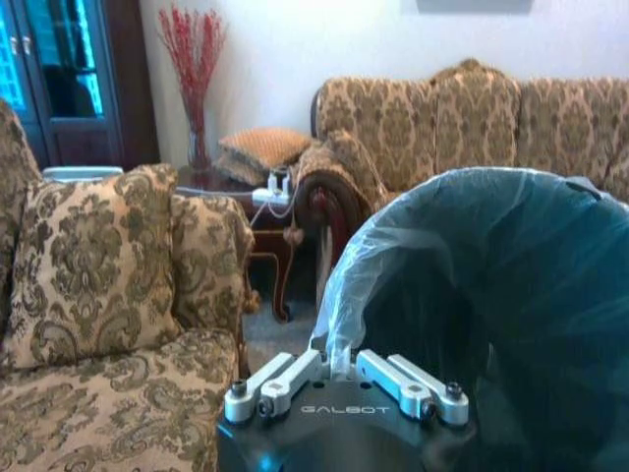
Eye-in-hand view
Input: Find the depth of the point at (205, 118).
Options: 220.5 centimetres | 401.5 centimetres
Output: 220.5 centimetres
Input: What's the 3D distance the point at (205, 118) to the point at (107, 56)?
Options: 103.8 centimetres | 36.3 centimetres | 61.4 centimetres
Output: 61.4 centimetres
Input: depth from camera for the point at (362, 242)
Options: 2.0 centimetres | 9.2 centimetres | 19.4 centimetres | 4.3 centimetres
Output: 19.4 centimetres
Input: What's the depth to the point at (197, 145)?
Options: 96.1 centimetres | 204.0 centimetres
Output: 204.0 centimetres
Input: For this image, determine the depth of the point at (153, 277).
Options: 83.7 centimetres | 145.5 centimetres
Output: 83.7 centimetres
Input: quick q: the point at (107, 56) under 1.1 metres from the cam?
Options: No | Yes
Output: No
